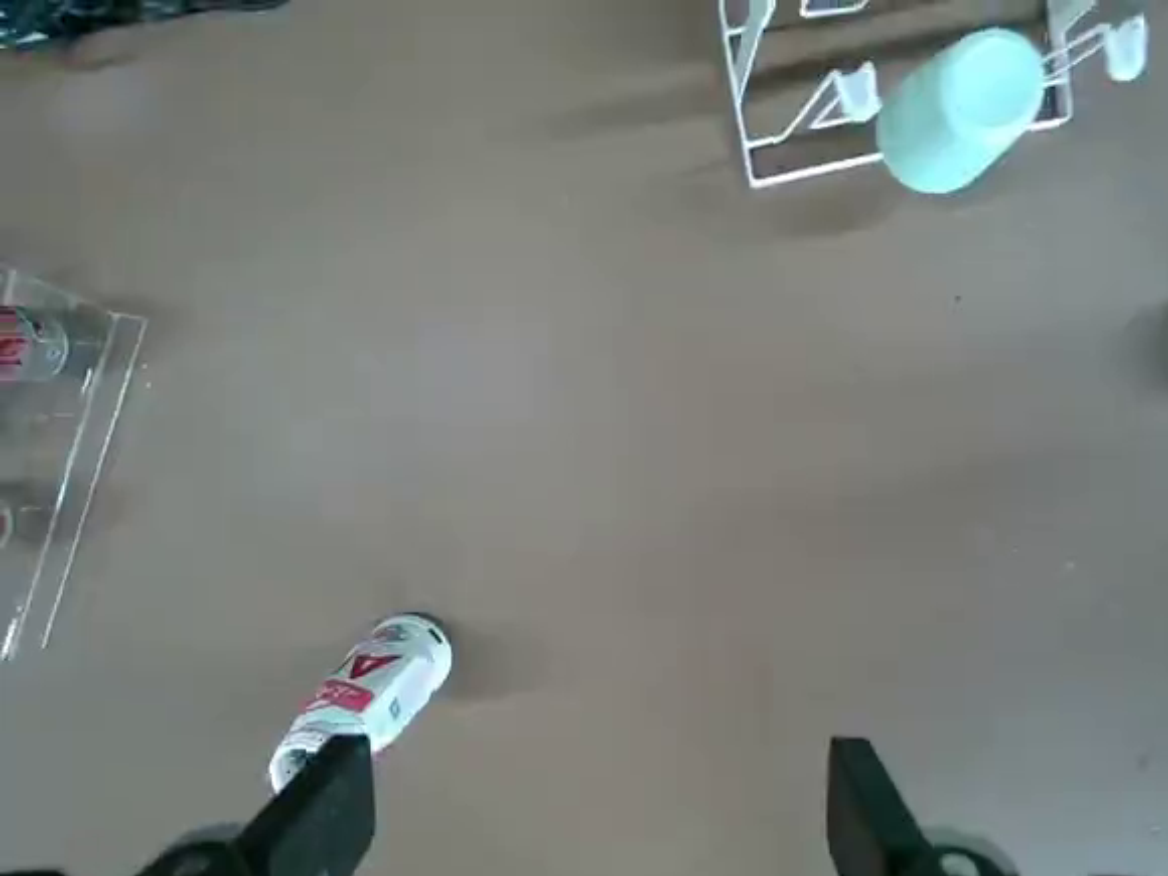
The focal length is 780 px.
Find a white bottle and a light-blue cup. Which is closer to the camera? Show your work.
White bottle: pixel (391, 673), depth ≈ 52.0 cm
Light-blue cup: pixel (955, 115), depth ≈ 40.5 cm
Compare the depths: 40.5 < 52.0
Closer to the camera: light-blue cup
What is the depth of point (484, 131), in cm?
56.3
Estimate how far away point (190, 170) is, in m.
0.571
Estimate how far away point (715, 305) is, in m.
0.578
